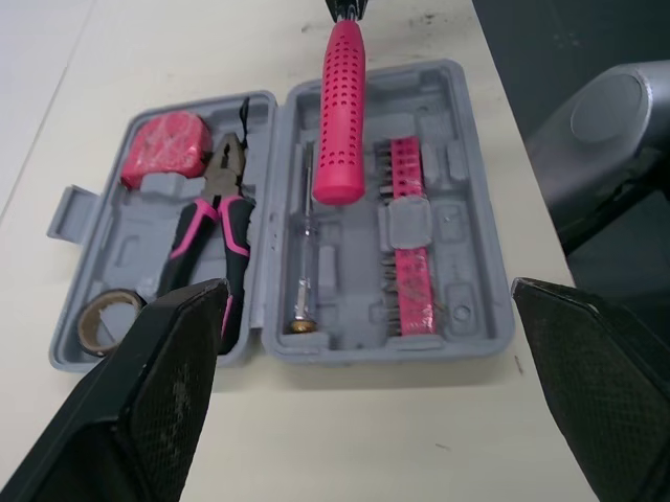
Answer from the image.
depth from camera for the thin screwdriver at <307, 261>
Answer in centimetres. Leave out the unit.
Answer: 22.9
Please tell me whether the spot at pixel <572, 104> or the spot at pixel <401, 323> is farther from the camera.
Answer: spot at pixel <572, 104>
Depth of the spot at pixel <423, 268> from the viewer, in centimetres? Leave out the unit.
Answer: 21.0
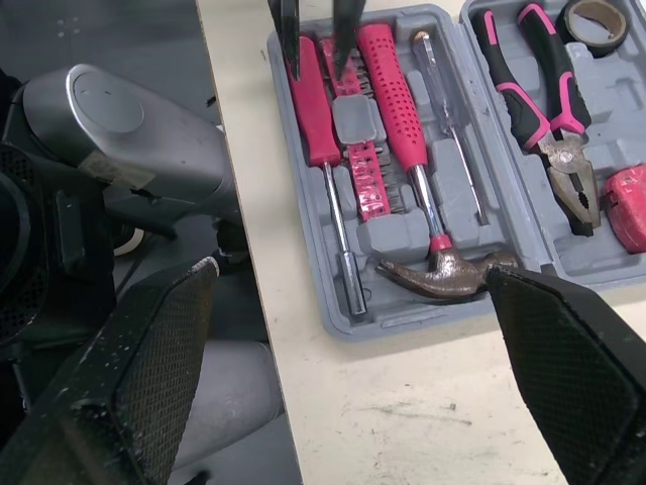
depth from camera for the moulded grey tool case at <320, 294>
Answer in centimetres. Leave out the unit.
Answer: 20.7
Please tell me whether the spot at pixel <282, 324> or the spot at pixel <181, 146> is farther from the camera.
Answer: spot at pixel <181, 146>
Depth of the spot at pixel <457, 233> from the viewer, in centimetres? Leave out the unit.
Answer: 21.7
